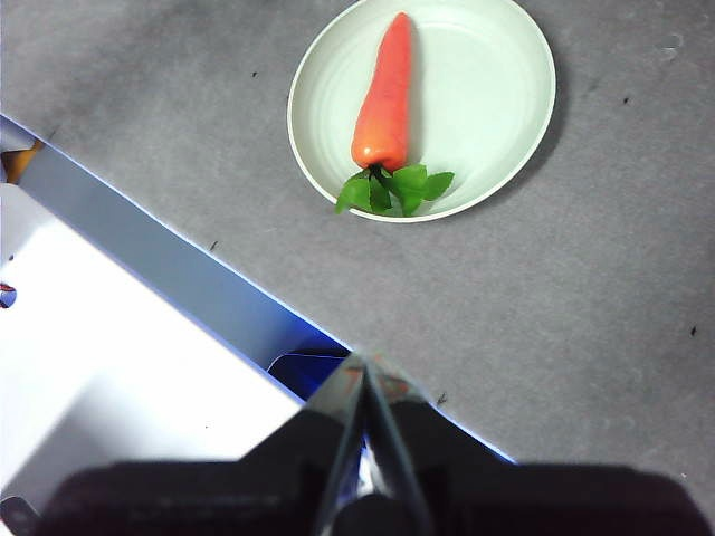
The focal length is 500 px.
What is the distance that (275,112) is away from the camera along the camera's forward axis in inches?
16.89

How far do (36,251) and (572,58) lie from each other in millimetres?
492

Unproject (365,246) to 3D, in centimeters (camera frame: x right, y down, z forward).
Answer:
(0.0, -1.5, 37.9)

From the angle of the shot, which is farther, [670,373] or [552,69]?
[552,69]

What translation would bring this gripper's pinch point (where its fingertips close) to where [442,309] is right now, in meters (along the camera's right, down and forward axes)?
(0.054, 0.005, 0.219)

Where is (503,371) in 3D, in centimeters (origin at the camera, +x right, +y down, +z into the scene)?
(9.0, 6.9, 33.3)

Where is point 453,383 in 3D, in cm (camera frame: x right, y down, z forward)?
(5.8, 7.9, 33.9)

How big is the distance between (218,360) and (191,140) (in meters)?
0.19

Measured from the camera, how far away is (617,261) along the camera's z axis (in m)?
0.33

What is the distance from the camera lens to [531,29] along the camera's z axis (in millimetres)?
363

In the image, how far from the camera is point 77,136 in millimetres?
471

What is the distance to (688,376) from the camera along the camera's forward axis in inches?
12.06

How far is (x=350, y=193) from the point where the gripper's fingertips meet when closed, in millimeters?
234

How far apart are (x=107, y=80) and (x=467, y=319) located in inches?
15.86

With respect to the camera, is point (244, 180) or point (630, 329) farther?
point (244, 180)

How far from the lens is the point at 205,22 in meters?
0.47

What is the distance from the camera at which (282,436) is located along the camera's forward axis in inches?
3.42

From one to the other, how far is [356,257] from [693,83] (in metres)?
0.26

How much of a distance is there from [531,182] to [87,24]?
18.15 inches

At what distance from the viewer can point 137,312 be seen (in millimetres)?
418

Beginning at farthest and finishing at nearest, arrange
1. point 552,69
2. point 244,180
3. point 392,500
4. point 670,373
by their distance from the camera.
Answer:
1. point 244,180
2. point 552,69
3. point 670,373
4. point 392,500

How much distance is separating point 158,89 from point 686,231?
442 mm

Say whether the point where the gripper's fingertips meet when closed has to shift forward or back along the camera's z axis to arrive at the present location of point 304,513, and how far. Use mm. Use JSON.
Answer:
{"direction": "back", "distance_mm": 74}

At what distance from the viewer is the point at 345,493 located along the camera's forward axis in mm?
99

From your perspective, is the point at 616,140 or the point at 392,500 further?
the point at 616,140

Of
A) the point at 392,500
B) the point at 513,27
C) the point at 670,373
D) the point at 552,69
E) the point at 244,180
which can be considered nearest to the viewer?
the point at 392,500

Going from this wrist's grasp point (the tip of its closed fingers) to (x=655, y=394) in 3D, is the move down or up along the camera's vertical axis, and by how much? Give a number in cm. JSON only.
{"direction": "down", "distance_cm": 5.2}
